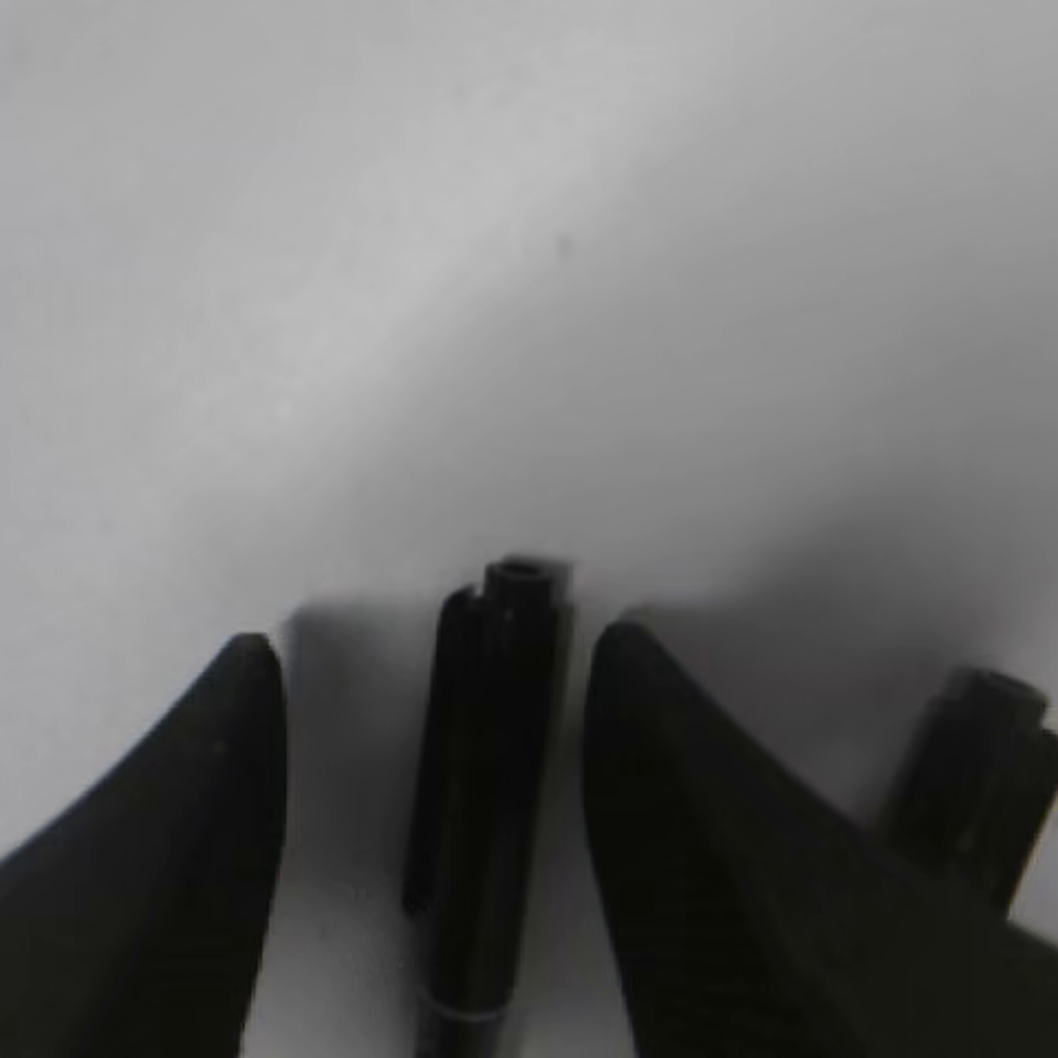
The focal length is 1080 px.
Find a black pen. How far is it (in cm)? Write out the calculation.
Pixel: (486, 748)
Endpoints: (416, 799), (536, 815)
Apparent span = sqrt((536 - 416)^2 + (815 - 799)^2) = 121 px
Actual span: about 1.4 cm
Distance from the camera = focal length * actual span / apparent span = 1080 * 1.4 / 121 = 12.5 cm
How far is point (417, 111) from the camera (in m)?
0.12
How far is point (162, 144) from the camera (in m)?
0.12
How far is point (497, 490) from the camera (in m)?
0.12
